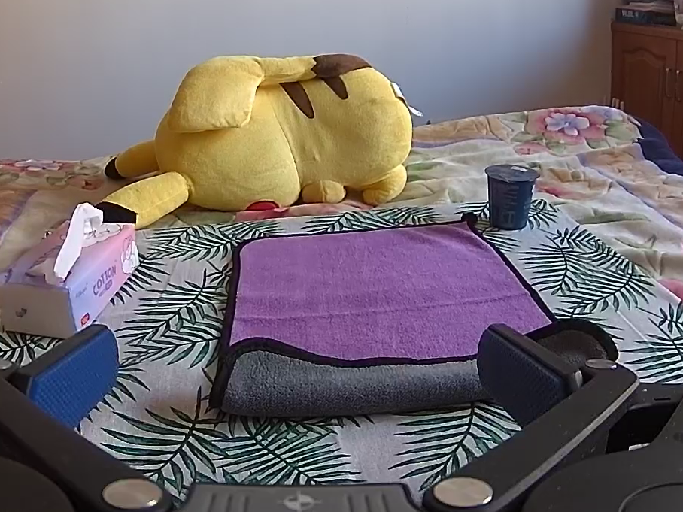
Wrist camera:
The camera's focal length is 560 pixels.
Give me the depth of the tissue box.
A) 66.8 cm B) 45.8 cm

B)

So how far is the dark blue cup near (509, 196) from the yellow plush toy near (289, 137)?
A) 8.5 cm B) 16.7 cm C) 32.7 cm

C)

Would you mind estimating how wide the yellow plush toy is?
A) 30.1 cm B) 21.4 cm

B)

Which sits closer to the camera, the purple towel or the dark blue cup, in this frame?
A) the purple towel B) the dark blue cup

A)

